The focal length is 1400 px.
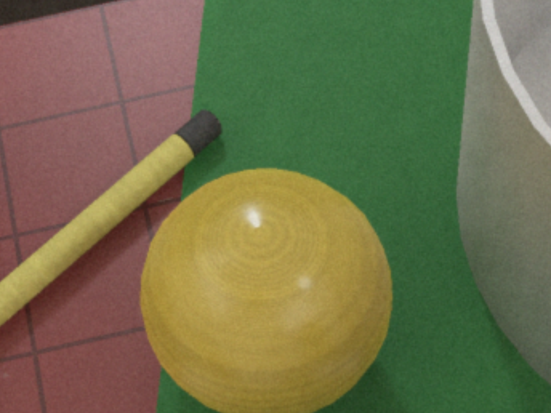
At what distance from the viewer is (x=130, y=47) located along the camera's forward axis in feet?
1.671

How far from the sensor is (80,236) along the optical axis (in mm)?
457

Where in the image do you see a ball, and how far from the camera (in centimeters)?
[266, 295], 37.6 centimeters

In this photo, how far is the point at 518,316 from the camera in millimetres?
425

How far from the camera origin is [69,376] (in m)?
0.443

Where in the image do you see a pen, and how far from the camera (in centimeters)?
(58, 253), 45.4 centimeters

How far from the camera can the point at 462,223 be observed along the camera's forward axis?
0.455 meters

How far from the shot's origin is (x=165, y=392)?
438 millimetres

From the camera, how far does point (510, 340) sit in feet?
1.453
